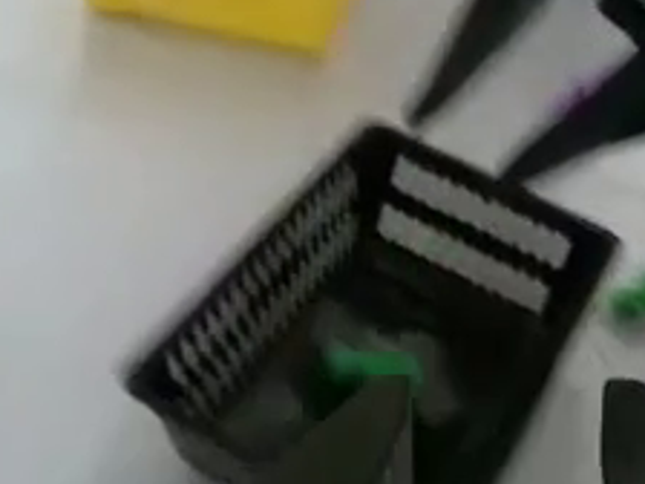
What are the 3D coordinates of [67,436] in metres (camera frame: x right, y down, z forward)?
(-0.085, 0.066, 0.326)

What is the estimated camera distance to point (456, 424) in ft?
1.108

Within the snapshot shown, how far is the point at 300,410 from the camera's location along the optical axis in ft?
1.101

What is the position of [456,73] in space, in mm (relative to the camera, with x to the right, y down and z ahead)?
(40, -49, 271)

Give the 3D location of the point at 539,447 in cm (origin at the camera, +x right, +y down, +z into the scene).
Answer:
(8.0, 7.6, 33.7)

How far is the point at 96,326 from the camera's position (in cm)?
35.8

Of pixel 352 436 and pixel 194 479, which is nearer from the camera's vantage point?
pixel 352 436

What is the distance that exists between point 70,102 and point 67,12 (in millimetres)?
70

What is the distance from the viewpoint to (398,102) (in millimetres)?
470

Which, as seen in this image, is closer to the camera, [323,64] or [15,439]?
[15,439]

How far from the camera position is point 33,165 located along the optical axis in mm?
415

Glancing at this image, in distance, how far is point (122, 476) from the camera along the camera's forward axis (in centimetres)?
31.6

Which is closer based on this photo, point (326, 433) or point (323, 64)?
point (326, 433)

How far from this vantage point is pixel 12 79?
17.83 inches

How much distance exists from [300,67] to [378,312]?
0.165 m

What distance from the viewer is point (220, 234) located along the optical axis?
397 mm

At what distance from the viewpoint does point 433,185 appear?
1.209ft

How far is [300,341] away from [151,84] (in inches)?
6.69

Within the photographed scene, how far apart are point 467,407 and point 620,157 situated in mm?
183

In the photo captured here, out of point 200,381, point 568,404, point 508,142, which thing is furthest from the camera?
point 508,142

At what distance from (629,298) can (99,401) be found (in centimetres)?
21.4

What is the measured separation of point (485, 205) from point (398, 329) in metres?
0.059

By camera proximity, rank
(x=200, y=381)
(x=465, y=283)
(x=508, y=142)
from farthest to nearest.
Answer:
1. (x=508, y=142)
2. (x=465, y=283)
3. (x=200, y=381)
